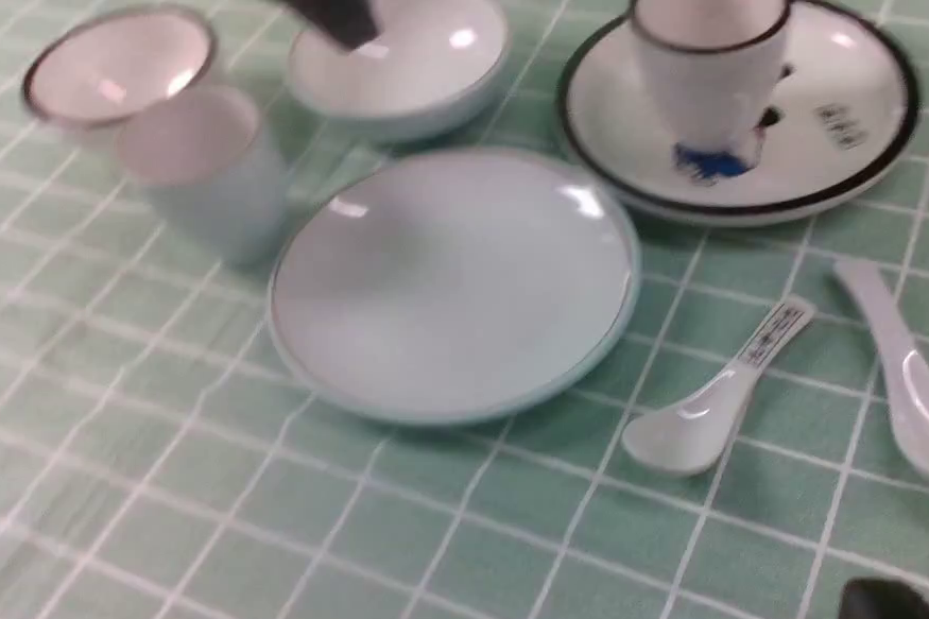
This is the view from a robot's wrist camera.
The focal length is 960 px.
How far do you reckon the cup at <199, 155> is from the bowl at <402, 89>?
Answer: 13.7 centimeters
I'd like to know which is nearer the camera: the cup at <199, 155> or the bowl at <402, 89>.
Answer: the cup
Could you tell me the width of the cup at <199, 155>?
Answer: 6.5 centimeters
